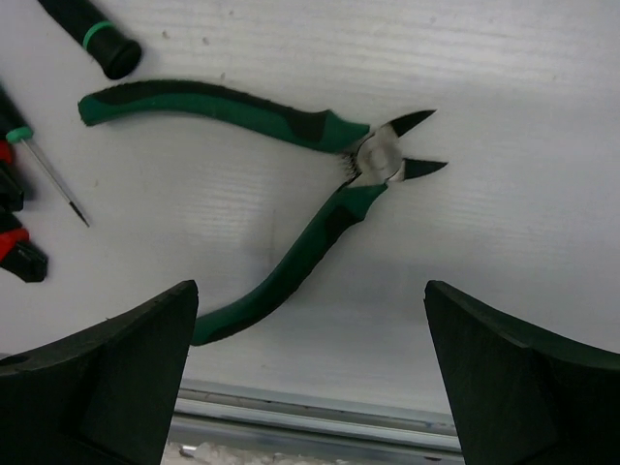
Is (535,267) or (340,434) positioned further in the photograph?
(340,434)

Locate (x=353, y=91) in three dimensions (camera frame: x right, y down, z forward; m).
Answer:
(0.016, -0.061, 0.161)

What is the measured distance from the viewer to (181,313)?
13.4 cm

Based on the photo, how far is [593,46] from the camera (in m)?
0.148

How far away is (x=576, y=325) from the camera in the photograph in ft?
0.587

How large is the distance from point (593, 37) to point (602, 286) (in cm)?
10.6

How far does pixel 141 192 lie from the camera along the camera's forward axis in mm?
182

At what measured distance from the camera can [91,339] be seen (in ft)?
0.300

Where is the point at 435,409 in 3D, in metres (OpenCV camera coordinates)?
(0.063, 0.091, 0.198)

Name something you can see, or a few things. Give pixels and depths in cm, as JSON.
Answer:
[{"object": "green pliers", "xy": [320, 126], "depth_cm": 15.3}]

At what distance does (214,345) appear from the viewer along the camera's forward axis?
201mm

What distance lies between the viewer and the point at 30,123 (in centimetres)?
17.8

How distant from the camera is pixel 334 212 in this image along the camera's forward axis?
0.533ft

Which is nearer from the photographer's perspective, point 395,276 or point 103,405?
point 103,405

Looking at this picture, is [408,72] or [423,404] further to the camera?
[423,404]

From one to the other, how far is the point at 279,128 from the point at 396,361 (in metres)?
0.127

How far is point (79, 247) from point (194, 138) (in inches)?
3.34

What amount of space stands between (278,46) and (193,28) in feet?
0.122
